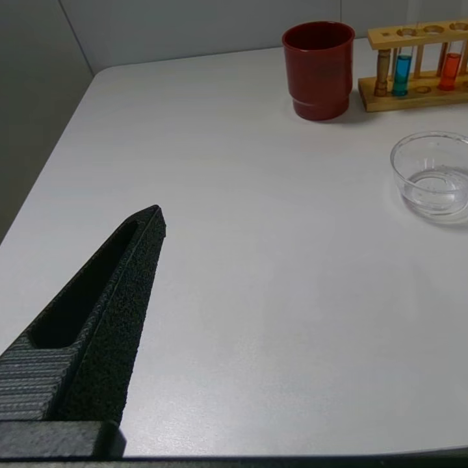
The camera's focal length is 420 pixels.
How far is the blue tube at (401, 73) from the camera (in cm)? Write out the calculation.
Actual span ~ 4.5 cm
Opposite edges: (399, 95), (404, 55)
Apparent span = sqrt((404 - 399)**2 + (95 - 55)**2) = 40 px
Distance = focal length * actual span / apparent span = 420 * 4.5 / 40 = 47.2 cm
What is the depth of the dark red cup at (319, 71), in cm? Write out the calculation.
Actual span ~ 7.2 cm
Opposite edges: (286, 71), (351, 71)
Apparent span = 351 - 286 = 65 px
Distance = focal length * actual span / apparent span = 420 * 7.2 / 65 = 46.5 cm
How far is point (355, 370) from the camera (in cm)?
28.9
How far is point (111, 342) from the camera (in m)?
0.086
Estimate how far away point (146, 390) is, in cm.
29.3
